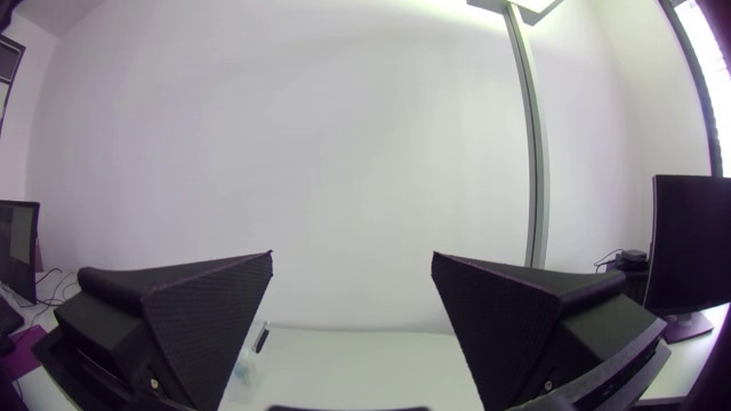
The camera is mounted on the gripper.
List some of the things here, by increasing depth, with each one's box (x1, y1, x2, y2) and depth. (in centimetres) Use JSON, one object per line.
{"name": "clear plastic object", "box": [228, 347, 260, 404], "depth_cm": 47.4}
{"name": "grey metal lamp pole", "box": [467, 0, 562, 268], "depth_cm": 60.5}

